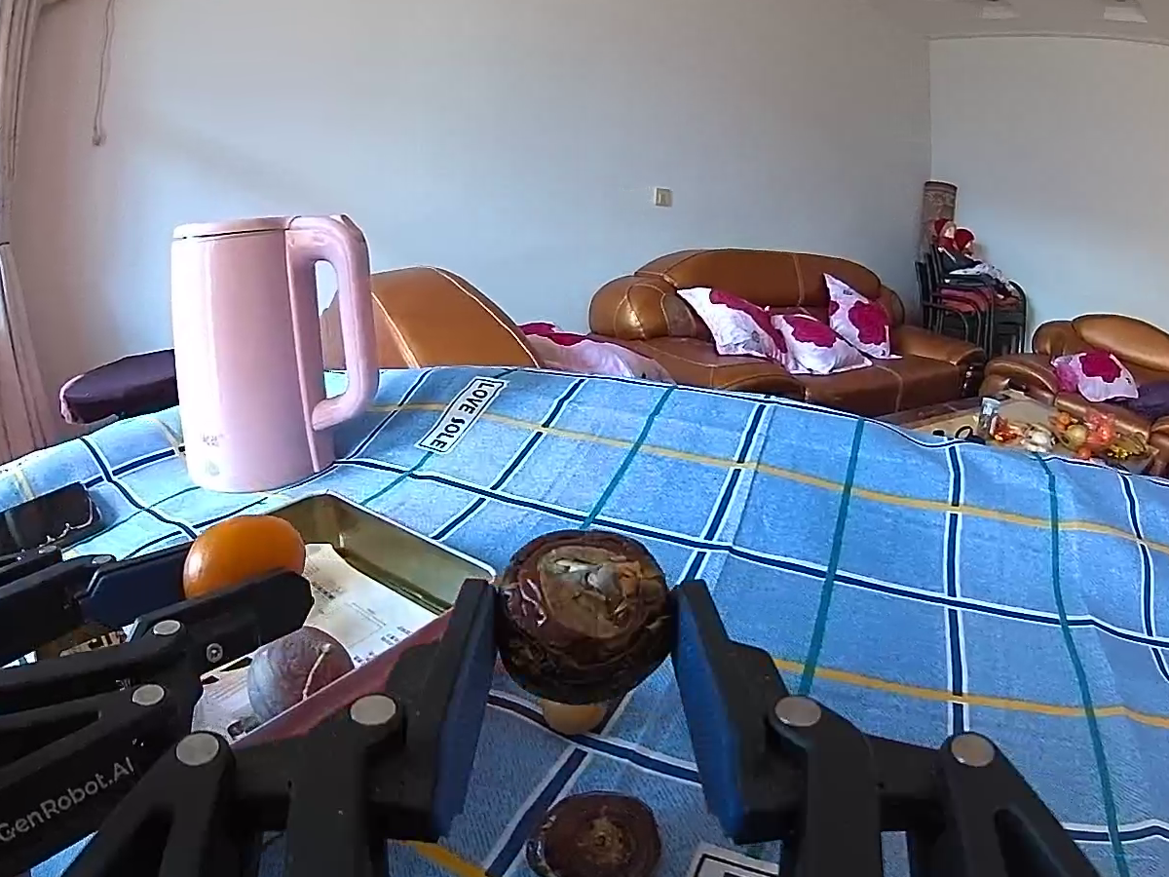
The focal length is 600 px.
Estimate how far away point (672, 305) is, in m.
2.439
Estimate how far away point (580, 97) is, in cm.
236.0
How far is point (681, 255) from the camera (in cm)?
269.9
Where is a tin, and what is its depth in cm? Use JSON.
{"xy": [368, 526], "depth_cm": 31.3}
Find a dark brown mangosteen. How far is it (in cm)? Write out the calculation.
Pixel: (584, 626)
Endpoints: (515, 683), (647, 551)
Size in the image = √((647 - 515)² + (683 - 551)²) = 187 px
Actual size ≈ 3.7 cm
Distance = focal length · actual size / size in the image = 600 · 3.7 / 187 = 11.9 cm
